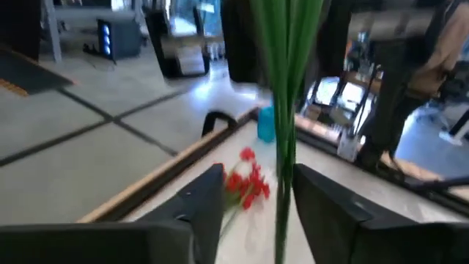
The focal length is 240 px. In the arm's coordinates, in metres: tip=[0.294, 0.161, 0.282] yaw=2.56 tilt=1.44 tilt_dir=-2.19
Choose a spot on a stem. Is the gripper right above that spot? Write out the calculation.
Stem: at (288, 146)
Where the gripper would land: (258, 175)
Gap right in the picture ≈ 0.007 m
Gap up in the picture ≈ -0.004 m
Picture right, in the arm's axes = (cos(yaw), sin(yaw)) = (cos(2.56), sin(2.56)) = (-0.836, 0.549)
Picture up, in the arm's axes = (-sin(yaw), cos(yaw)) = (-0.549, -0.836)
Move = gap right * picture right + gap up * picture up = 0.007 * (-0.836, 0.549) + (-0.004) * (-0.549, -0.836) = (-0.004, 0.007) m
Target = tip + move = (0.294, 0.161) + (-0.004, 0.007) = (0.290, 0.168) m
Distance to move = sqrt((-0.004)^2 + 0.007^2) = 0.008 m
Lined up (within 0.02 m)? 0.008 < 0.02, so yes
